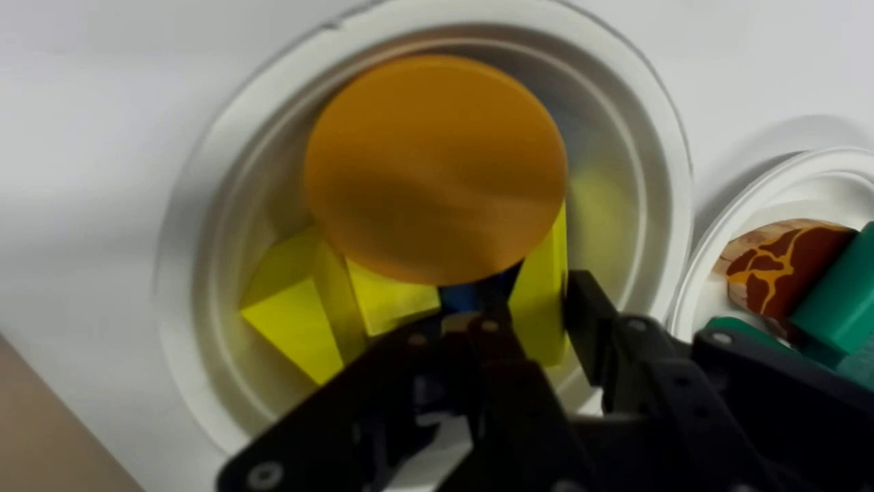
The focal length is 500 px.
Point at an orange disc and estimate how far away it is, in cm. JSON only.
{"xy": [435, 168], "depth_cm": 13.5}
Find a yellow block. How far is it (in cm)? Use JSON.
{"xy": [538, 289], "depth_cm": 16.1}
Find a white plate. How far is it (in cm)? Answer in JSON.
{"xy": [817, 186], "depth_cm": 24.7}
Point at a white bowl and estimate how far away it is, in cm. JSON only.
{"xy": [541, 39], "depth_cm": 13.4}
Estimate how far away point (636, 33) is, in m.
0.201
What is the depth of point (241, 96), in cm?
11.2
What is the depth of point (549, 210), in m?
0.146
